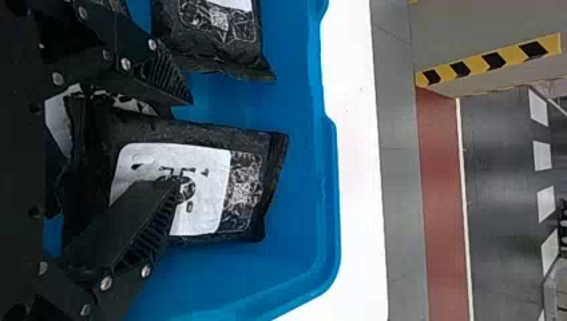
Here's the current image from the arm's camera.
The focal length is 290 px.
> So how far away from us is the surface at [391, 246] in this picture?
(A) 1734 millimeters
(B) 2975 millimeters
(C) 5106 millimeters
A
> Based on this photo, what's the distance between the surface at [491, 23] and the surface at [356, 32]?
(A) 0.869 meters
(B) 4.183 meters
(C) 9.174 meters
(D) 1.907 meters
D
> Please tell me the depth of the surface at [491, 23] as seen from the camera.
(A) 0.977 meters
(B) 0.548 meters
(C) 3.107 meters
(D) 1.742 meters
D
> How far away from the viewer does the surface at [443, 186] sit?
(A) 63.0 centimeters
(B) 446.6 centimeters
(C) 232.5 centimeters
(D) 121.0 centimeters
C
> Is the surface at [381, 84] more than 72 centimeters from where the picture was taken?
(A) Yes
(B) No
A
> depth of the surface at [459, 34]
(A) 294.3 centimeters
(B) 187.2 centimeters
B
